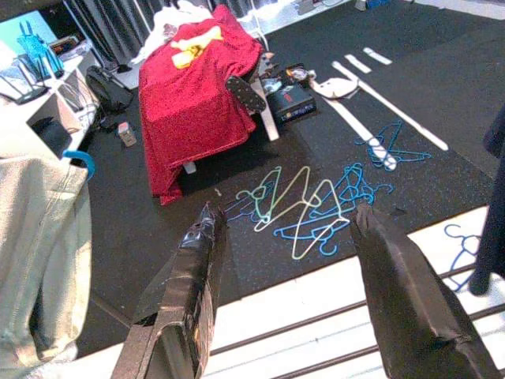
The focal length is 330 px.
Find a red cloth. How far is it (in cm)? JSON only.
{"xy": [193, 120], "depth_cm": 121.8}
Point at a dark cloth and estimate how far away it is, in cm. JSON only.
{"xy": [491, 249], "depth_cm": 67.7}
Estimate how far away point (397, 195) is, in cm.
108.1
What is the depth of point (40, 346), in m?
0.30
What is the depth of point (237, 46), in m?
1.34
